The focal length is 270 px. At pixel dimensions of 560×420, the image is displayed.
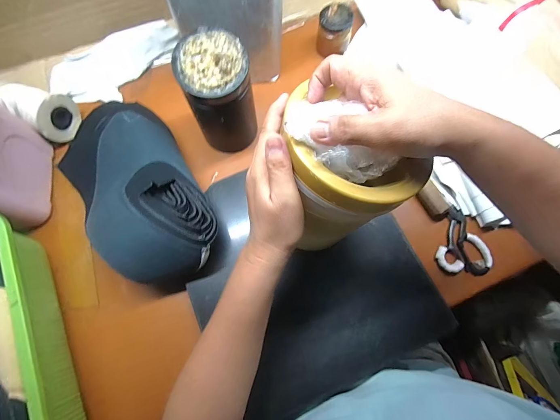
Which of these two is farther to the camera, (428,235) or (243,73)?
(428,235)

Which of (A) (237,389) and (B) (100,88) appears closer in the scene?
(A) (237,389)

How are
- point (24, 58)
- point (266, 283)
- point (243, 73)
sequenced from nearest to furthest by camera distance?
1. point (266, 283)
2. point (243, 73)
3. point (24, 58)

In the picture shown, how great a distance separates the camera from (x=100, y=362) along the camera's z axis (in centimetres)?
37.5

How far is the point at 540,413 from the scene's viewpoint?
0.223 m

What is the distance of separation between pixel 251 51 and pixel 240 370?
44.0 centimetres

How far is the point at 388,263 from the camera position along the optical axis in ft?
1.268

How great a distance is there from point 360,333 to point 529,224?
225 millimetres

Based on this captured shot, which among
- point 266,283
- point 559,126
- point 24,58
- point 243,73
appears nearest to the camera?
point 266,283

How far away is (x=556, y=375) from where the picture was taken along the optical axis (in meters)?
0.668

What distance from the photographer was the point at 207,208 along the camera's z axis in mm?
365

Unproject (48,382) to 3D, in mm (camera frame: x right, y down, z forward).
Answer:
(-247, 185, 293)

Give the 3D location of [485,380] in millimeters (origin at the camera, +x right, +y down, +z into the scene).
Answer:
(455, 377, 609)

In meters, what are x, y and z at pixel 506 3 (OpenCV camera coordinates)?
(0.354, -0.323, 0.430)

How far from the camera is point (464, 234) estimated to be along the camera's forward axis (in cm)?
41.3

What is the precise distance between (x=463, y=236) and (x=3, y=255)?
596 millimetres

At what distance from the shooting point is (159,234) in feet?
1.072

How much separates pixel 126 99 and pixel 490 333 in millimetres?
1002

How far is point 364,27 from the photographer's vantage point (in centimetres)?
53.4

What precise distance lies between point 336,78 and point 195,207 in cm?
23.3

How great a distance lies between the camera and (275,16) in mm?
398

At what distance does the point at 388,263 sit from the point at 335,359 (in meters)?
0.147

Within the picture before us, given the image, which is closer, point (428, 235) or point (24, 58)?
point (428, 235)
